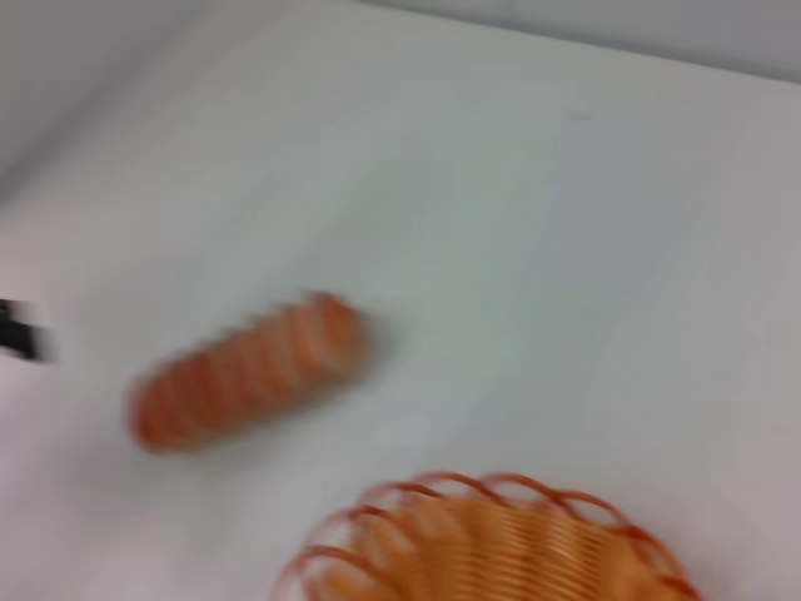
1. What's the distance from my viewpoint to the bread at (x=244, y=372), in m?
0.403
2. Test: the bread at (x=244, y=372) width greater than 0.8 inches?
Yep.
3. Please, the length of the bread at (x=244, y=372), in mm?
142
